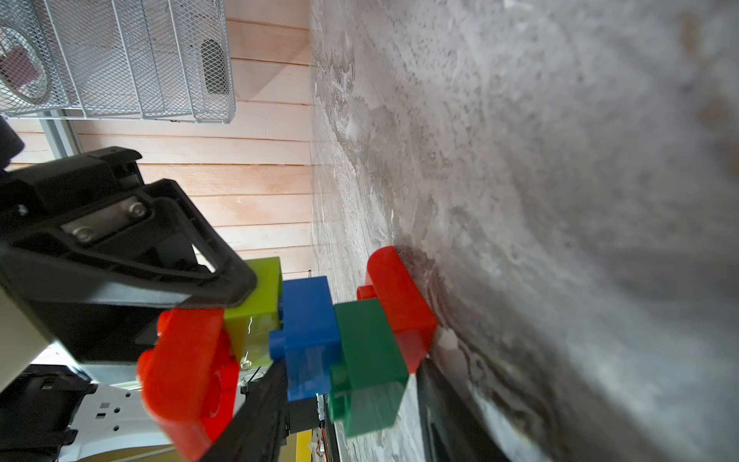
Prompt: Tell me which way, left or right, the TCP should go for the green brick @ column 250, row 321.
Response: left

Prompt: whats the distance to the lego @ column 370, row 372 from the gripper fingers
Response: 0.7 inches

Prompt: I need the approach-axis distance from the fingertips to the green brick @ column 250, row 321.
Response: 0.3 inches

